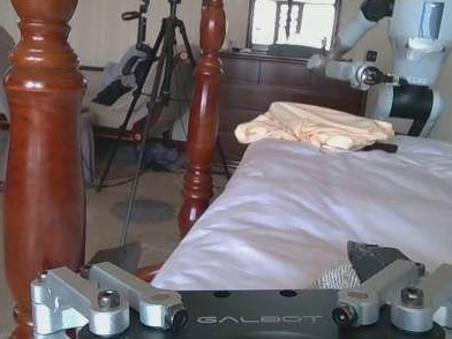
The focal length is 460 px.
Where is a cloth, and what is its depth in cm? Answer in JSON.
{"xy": [328, 129], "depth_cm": 141.6}
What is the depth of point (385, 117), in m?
2.001
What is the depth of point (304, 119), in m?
1.474
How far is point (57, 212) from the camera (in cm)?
53.6
